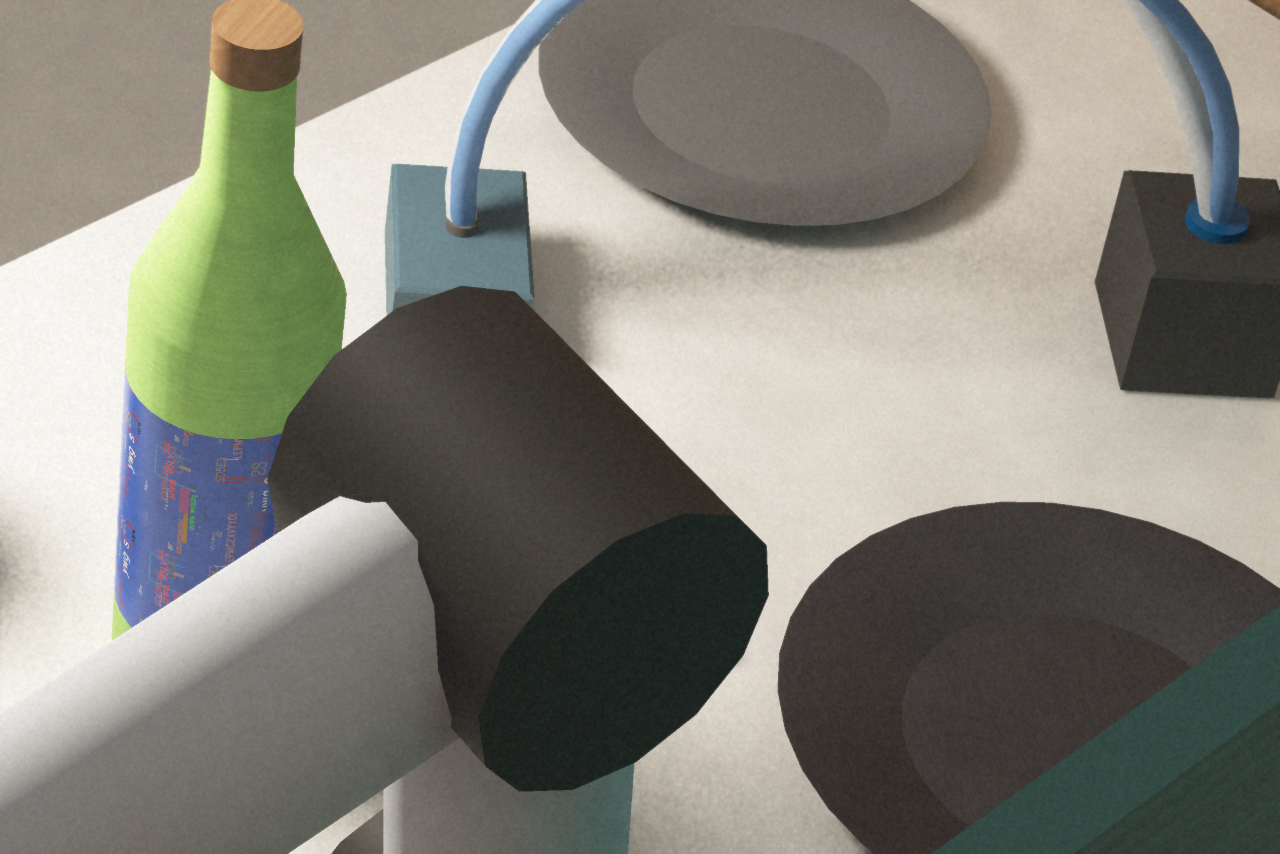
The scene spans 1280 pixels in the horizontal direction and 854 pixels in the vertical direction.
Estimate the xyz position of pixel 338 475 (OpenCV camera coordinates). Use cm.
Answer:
(-7.9, 1.3, 100.4)

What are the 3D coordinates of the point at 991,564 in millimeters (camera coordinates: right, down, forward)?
(142, 55, 1538)

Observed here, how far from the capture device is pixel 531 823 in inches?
41.56

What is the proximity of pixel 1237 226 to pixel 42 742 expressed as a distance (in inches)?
31.33

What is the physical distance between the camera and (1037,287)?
5.560ft

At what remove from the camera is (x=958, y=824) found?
1.437m

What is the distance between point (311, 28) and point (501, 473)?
2.431m

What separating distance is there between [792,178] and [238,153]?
0.493 metres

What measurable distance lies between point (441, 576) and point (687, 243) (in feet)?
2.371

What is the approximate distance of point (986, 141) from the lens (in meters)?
1.772

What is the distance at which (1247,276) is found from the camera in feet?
5.282

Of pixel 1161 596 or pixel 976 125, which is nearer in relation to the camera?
pixel 1161 596

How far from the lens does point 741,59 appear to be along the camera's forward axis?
1.789 meters

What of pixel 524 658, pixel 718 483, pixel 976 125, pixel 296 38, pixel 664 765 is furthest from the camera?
pixel 976 125

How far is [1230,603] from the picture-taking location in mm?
1535

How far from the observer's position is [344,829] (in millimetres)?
1403

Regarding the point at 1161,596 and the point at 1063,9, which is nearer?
the point at 1161,596
